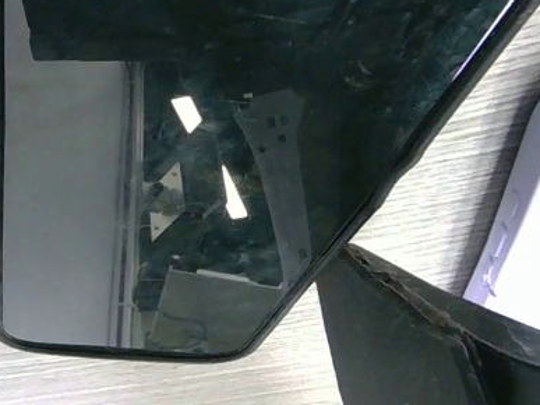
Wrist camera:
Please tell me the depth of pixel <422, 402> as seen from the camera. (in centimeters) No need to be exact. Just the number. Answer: 10
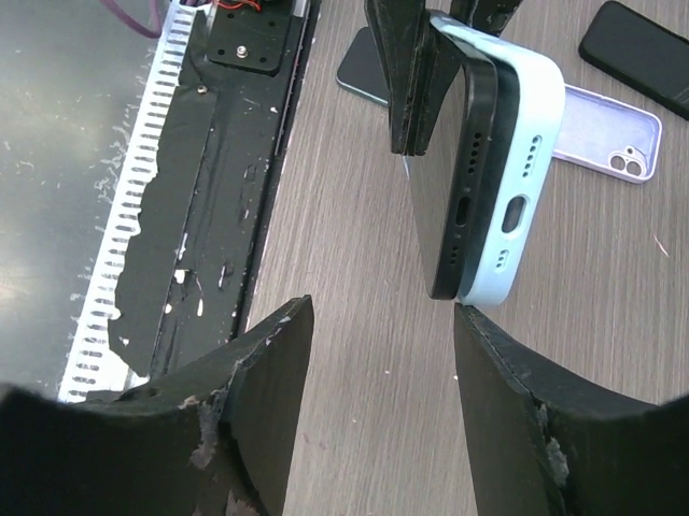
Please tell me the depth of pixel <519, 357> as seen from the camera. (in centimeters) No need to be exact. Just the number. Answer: 9
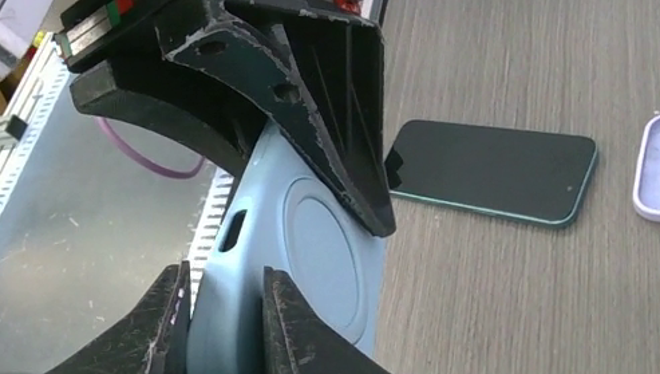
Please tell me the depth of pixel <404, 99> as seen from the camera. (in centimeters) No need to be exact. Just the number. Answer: 52
